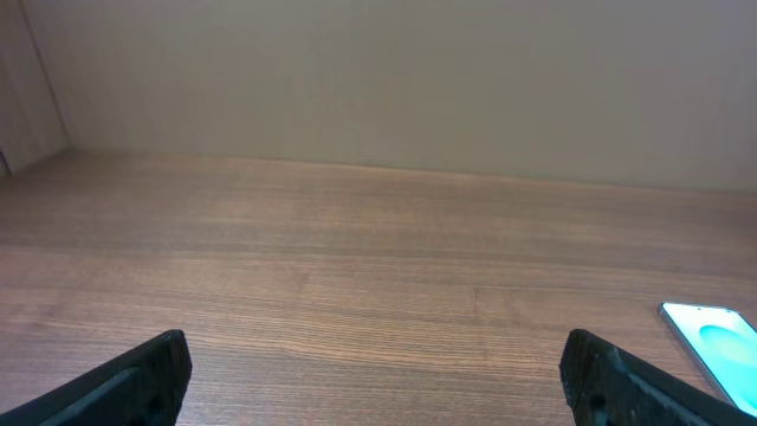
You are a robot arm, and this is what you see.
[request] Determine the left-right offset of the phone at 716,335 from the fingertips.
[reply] right 12 inches
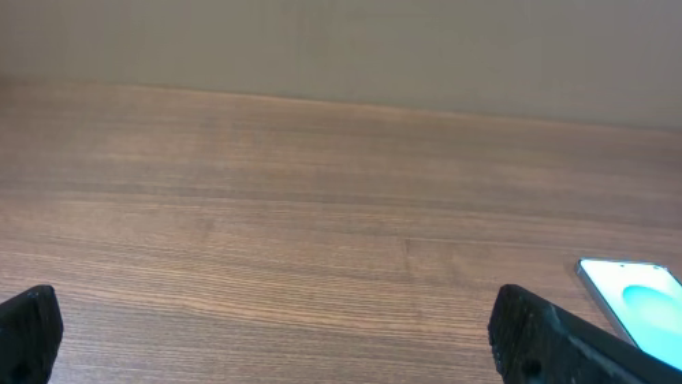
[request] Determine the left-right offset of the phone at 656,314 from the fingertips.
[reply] right 11 inches
